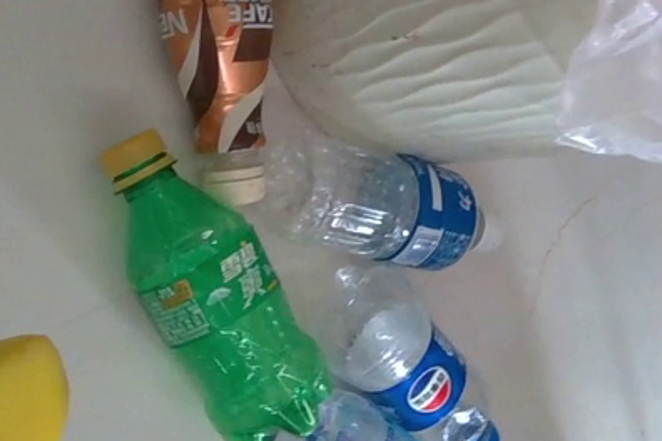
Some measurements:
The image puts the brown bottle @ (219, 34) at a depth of 32.3 cm.
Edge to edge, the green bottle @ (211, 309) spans 5.8 cm.
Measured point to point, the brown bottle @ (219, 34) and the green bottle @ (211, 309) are 13.1 cm apart.
